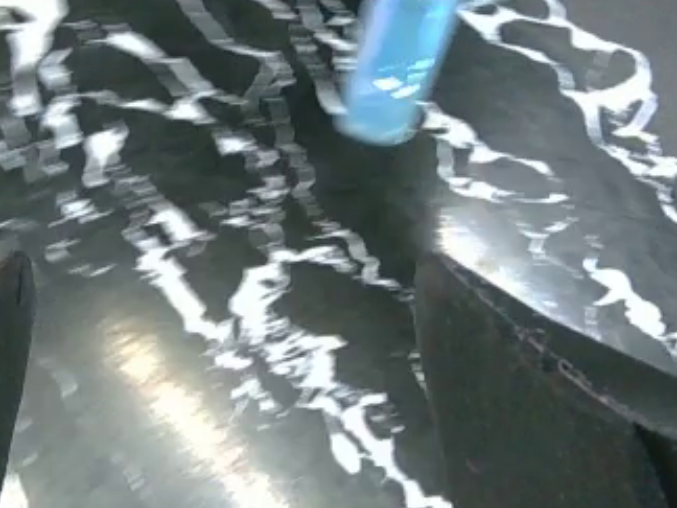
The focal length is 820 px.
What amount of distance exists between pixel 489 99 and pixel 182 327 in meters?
0.138

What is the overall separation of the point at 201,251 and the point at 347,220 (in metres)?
0.055

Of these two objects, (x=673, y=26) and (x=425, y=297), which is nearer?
(x=425, y=297)

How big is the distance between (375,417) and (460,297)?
0.193 meters

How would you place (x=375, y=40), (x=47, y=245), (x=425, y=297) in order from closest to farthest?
1. (x=425, y=297)
2. (x=375, y=40)
3. (x=47, y=245)

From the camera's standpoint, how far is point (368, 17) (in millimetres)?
187

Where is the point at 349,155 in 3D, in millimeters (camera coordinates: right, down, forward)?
(4, -35, 292)

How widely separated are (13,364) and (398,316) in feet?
0.608

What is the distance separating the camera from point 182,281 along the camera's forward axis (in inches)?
11.95

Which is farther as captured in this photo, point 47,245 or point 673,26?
point 47,245

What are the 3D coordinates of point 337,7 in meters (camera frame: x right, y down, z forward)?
(0.000, -0.086, 0.281)

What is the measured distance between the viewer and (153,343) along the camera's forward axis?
0.309 m

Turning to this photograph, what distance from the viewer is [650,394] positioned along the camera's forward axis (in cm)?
9.0

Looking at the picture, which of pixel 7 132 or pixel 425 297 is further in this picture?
pixel 7 132

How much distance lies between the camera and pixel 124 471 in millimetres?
320

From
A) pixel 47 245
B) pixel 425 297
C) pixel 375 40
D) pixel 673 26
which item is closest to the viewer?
pixel 425 297

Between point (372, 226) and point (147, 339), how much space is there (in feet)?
0.312

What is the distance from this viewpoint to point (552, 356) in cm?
10.0

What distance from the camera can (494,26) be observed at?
281 mm

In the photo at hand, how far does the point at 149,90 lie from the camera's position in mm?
289

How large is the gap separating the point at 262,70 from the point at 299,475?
0.152 meters

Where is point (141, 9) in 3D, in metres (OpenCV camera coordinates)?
(-0.071, -0.088, 0.283)

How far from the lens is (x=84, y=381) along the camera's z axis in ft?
1.027
